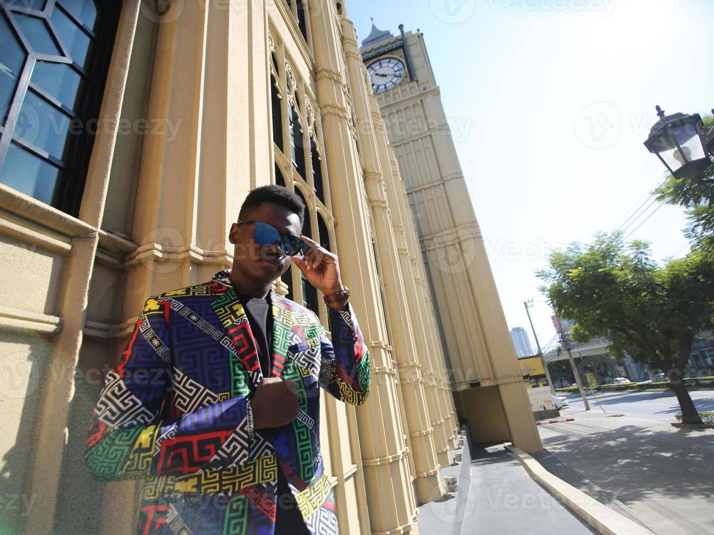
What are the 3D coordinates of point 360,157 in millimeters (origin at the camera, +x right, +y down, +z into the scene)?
(108, -3607, 11186)

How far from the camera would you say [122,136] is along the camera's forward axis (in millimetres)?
2625

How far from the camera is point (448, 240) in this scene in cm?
2133

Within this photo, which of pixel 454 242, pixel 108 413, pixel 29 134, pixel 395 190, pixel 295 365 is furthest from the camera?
pixel 454 242

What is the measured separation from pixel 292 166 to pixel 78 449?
15.1 ft

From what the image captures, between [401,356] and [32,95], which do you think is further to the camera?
[401,356]

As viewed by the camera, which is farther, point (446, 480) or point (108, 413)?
point (446, 480)

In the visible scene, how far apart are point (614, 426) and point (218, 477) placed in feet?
75.4

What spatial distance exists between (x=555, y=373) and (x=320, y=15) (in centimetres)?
8044

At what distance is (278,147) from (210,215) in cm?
310

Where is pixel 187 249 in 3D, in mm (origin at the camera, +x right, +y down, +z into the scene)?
(-1160, -122, 2342)

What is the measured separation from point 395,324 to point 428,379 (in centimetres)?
353

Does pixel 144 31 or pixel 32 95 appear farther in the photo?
pixel 144 31

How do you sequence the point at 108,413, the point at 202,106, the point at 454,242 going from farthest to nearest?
the point at 454,242 → the point at 202,106 → the point at 108,413

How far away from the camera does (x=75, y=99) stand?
7.73ft

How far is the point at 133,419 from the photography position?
1.11 metres

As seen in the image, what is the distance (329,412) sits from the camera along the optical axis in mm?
4036

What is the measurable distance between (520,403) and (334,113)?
53.4ft

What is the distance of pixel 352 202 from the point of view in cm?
741

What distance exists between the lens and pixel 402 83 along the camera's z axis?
2549 centimetres

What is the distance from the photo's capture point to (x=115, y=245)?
7.15 feet

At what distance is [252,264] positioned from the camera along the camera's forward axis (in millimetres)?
1571

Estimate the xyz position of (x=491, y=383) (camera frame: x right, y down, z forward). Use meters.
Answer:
(7.18, 6.17, 18.17)
